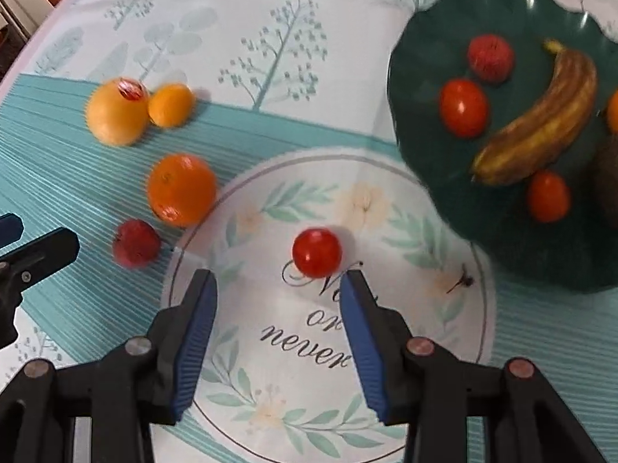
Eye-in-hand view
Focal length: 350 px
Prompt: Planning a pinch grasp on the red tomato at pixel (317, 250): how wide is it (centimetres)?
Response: 2.8

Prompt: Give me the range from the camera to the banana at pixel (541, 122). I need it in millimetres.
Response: 157

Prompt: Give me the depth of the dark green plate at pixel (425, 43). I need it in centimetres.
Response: 21.9

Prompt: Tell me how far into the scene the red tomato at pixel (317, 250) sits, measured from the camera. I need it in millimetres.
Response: 183

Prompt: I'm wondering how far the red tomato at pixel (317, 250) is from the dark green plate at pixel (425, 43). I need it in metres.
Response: 0.162

